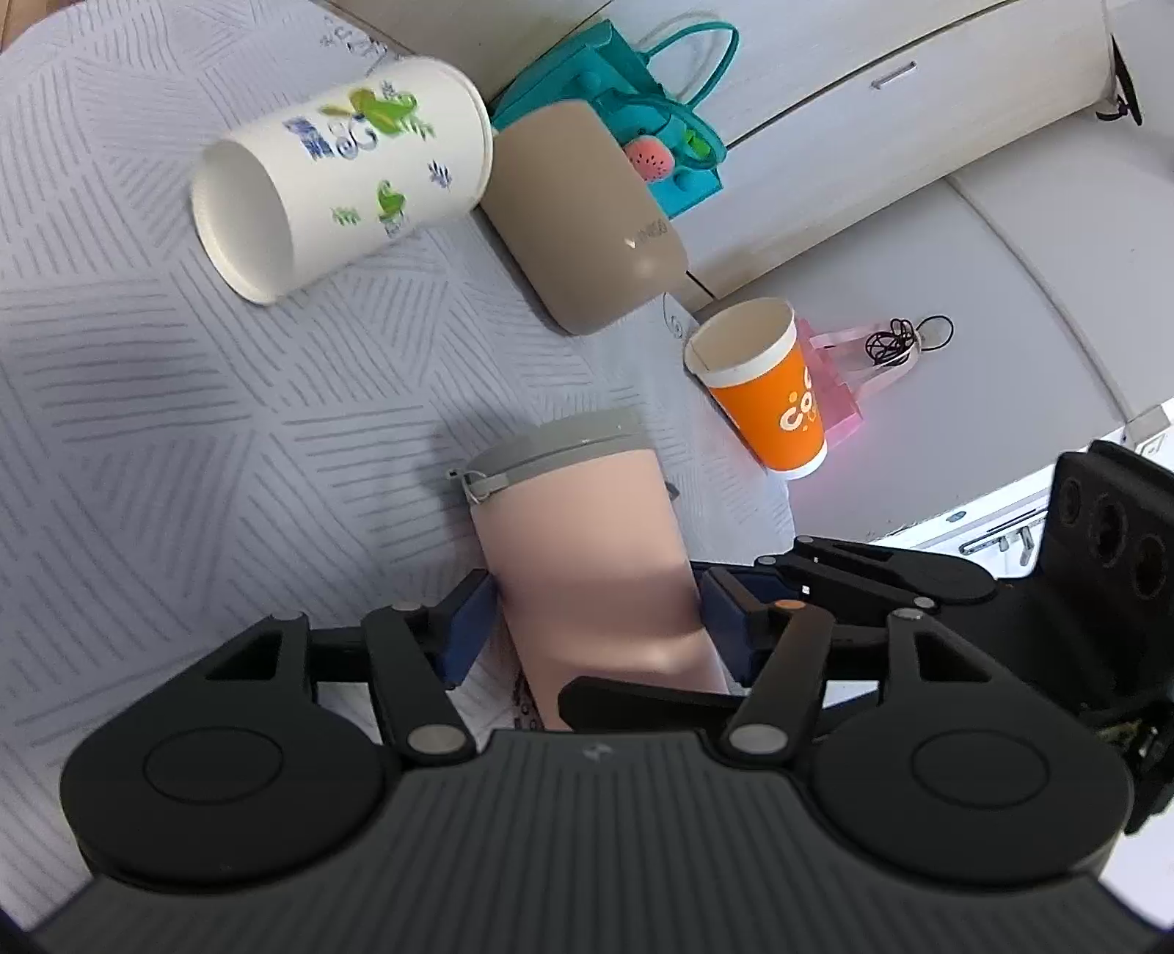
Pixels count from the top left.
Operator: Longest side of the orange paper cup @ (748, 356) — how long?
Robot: 5.2 inches
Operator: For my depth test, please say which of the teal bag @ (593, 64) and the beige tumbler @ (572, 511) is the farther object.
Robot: the teal bag
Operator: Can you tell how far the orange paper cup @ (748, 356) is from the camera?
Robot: 14.0 inches
